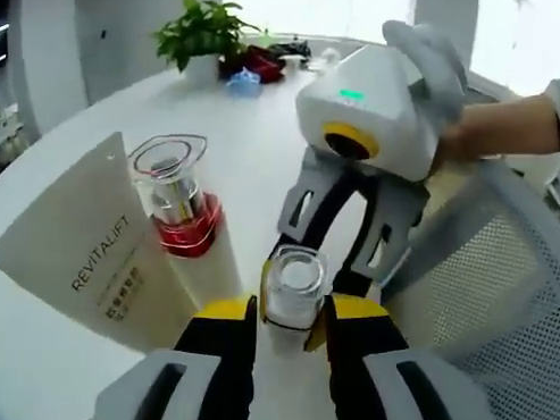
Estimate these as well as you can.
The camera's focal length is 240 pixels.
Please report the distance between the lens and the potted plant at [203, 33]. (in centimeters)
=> 60.3 centimeters.
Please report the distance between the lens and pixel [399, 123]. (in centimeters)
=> 7.7 centimeters.
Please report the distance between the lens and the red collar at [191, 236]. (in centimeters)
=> 10.9 centimeters.
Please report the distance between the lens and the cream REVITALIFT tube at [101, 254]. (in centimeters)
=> 6.1 centimeters.
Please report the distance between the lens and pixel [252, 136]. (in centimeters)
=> 45.8 centimeters.
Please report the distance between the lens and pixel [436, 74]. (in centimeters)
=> 7.0 centimeters.
